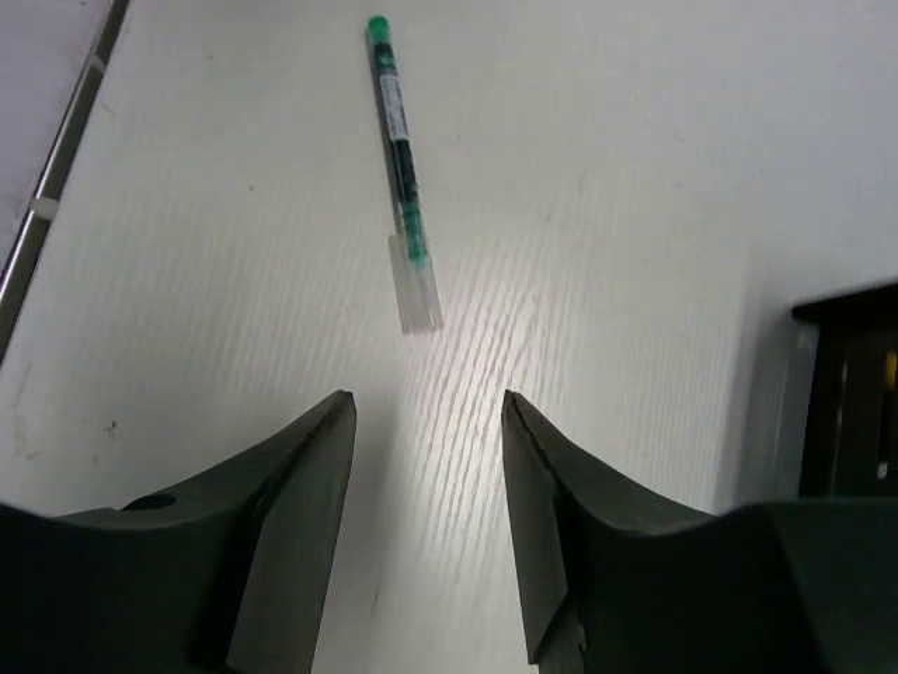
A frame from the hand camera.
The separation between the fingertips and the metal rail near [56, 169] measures 0.18m.
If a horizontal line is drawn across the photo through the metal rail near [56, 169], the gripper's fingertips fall below it.
